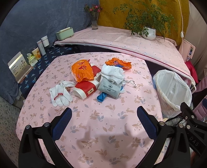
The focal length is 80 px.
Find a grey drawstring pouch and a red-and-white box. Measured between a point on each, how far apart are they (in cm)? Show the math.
Grey drawstring pouch: pixel (110, 88), depth ≈ 27.5 cm
Red-and-white box: pixel (86, 89), depth ≈ 27.4 cm
Difference across the image ≈ 8.3 cm
Depth difference = 27.5 − 27.4 = 0.1 cm
Distance = √(difference across the image² + depth difference²) = √(8.3² + 0.1²) = 8.3 cm
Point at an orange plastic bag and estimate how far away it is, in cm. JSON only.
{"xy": [82, 70], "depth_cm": 29.8}
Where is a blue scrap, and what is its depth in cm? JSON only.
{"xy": [102, 96], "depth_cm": 27.2}
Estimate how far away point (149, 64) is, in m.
0.458
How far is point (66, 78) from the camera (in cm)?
37.0
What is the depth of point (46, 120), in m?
0.228
